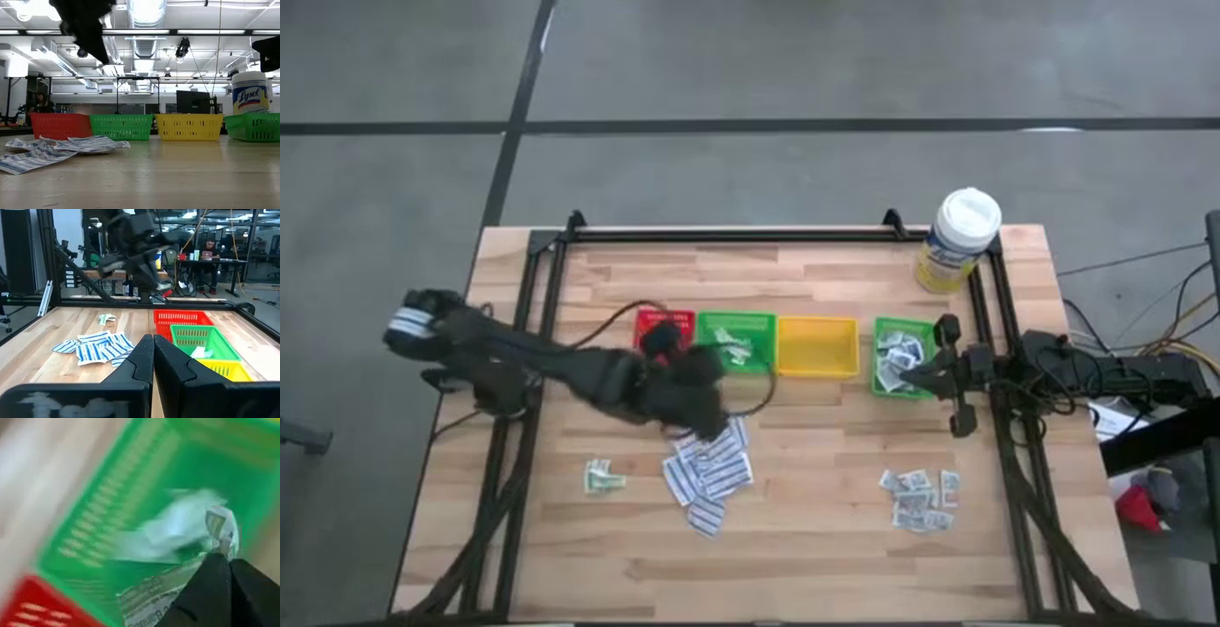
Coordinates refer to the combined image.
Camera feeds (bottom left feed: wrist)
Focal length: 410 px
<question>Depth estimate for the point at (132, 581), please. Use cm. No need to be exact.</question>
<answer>30 centimeters.</answer>
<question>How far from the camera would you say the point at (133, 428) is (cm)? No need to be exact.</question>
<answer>28 centimeters.</answer>
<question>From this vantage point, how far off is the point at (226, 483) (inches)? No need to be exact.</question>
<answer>11 inches.</answer>
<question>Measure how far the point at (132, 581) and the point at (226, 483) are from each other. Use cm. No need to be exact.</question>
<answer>10 centimeters.</answer>
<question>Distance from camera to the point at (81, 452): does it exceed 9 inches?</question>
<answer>Yep.</answer>
